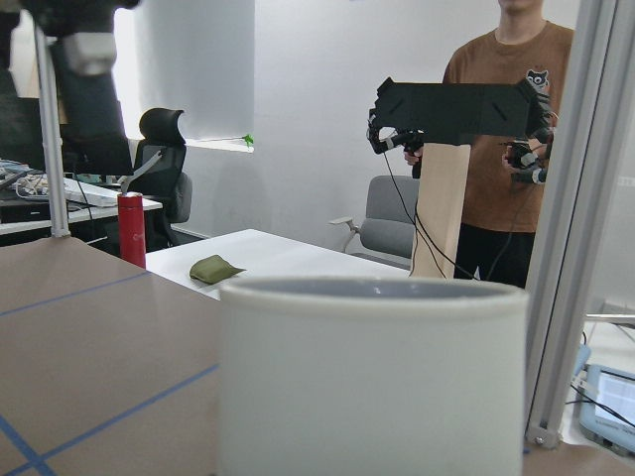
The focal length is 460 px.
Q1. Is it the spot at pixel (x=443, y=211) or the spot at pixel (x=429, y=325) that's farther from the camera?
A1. The spot at pixel (x=443, y=211)

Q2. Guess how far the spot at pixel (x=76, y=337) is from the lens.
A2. 28.9 inches

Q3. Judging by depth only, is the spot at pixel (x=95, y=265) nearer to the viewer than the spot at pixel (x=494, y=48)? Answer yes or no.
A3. Yes

